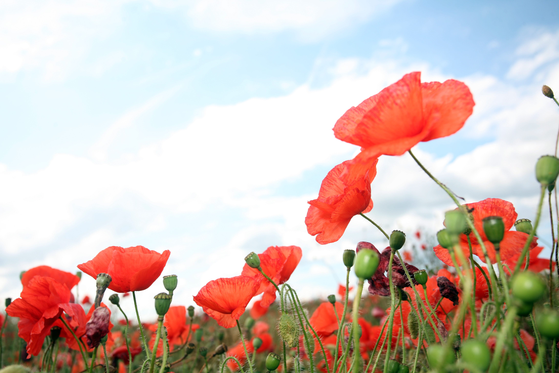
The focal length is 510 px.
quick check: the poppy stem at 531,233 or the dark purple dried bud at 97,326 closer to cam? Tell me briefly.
The poppy stem is nearer.

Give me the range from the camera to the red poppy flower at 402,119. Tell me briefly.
I'd say 0.293 metres.

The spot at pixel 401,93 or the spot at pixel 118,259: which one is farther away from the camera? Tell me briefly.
The spot at pixel 118,259, by depth.

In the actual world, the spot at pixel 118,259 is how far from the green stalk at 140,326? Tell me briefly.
~0.050 metres

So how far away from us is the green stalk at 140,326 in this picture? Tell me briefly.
0.358 metres.

